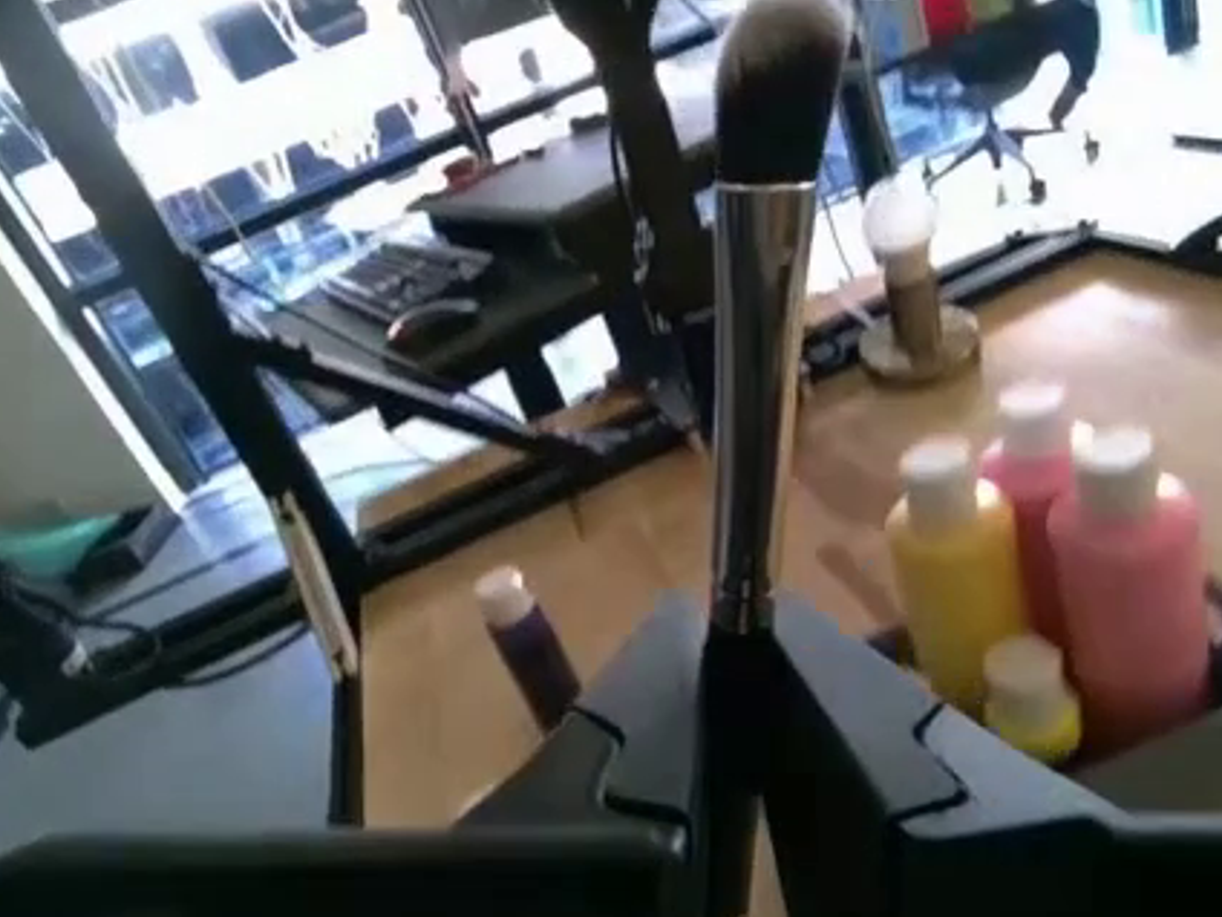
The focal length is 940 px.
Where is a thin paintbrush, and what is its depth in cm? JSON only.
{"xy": [753, 318], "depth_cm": 7.8}
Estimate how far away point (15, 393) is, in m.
3.29
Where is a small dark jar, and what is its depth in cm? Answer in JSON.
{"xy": [525, 635], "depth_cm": 52.5}
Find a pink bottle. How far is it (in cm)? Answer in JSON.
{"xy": [1125, 592], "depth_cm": 32.7}
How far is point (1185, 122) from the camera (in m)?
3.35
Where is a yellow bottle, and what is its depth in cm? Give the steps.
Location: (952, 566)
Edge pixels: (896, 585), (1019, 567)
Apparent span = √((1019 - 896)² + (585 - 567)²) = 124 px
Physical span ≈ 4.6 cm
Distance = focal length × physical span / apparent span = 940 × 4.6 / 124 = 34.9 cm
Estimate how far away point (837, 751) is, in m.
0.07
